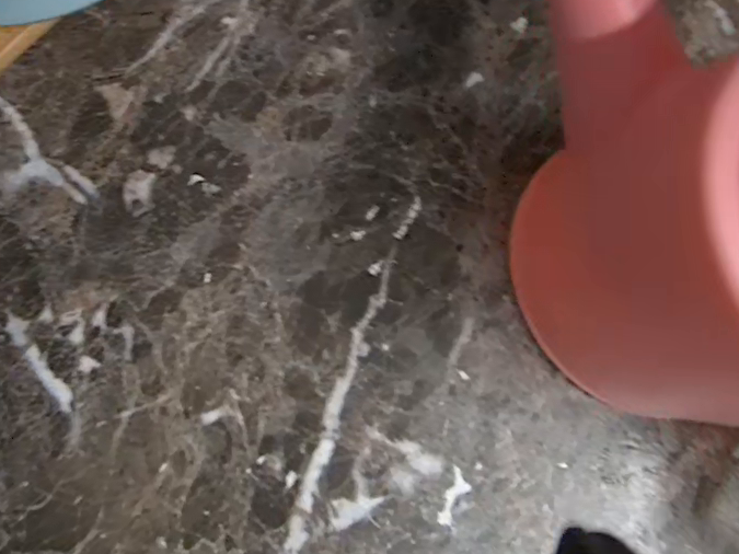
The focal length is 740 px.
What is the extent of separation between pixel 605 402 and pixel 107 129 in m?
0.202

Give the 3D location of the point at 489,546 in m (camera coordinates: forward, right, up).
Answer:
(0.284, 0.036, -0.083)

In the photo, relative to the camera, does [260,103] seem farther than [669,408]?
Yes

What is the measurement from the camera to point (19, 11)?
23.0 cm

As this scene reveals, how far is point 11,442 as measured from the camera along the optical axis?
25.6 cm

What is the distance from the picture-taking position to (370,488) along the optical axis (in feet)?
0.913

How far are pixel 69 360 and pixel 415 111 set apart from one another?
0.159 m

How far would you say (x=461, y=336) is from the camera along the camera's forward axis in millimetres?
289

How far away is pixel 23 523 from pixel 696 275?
0.720ft

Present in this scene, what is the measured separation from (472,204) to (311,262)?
0.064 metres

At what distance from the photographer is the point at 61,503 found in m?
0.258

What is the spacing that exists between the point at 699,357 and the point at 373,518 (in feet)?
0.403

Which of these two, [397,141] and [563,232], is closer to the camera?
[563,232]

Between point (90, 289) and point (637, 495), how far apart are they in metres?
0.202

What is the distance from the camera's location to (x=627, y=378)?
0.253m

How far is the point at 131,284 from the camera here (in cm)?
26.8

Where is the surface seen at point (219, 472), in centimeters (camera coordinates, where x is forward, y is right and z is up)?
(26.9, -5.5, -6.4)

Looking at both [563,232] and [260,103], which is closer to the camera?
[563,232]

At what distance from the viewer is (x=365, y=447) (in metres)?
0.279

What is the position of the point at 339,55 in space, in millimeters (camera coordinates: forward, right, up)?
(291, -13, 83)

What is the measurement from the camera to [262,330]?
0.905 feet
